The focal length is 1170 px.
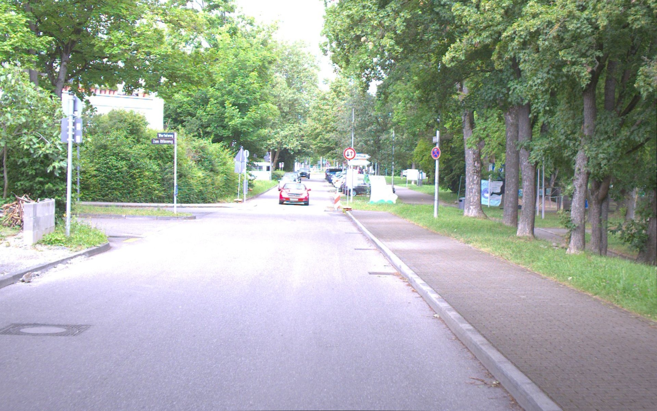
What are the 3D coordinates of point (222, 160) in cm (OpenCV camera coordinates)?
(-539, -212, 6105)

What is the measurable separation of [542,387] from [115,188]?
45462 millimetres

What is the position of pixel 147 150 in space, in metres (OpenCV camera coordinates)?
(-8.15, -2.27, 53.35)

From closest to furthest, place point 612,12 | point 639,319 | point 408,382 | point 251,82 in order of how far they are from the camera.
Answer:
1. point 408,382
2. point 639,319
3. point 612,12
4. point 251,82

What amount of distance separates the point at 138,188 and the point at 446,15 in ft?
97.0

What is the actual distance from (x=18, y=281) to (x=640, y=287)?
8086 millimetres

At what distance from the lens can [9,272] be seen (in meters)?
17.2

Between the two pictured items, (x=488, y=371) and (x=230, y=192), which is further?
(x=230, y=192)

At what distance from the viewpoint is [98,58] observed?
43.8 metres

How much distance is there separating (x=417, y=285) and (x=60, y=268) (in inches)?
220

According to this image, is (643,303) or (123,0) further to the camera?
(123,0)

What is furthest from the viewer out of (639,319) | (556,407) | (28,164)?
(28,164)

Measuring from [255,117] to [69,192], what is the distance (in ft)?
171

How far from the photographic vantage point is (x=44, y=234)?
21918 mm

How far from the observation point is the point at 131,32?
45.6m

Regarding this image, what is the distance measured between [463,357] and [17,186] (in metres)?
17.1

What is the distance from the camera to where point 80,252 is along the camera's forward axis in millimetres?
20940

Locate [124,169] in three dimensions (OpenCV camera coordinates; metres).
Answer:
(-9.03, -1.41, 52.53)

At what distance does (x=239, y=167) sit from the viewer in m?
65.8

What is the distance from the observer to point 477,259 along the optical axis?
21309 millimetres

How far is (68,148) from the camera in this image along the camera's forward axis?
2518cm

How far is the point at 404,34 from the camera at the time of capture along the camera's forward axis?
26472 mm

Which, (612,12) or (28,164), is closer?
(612,12)
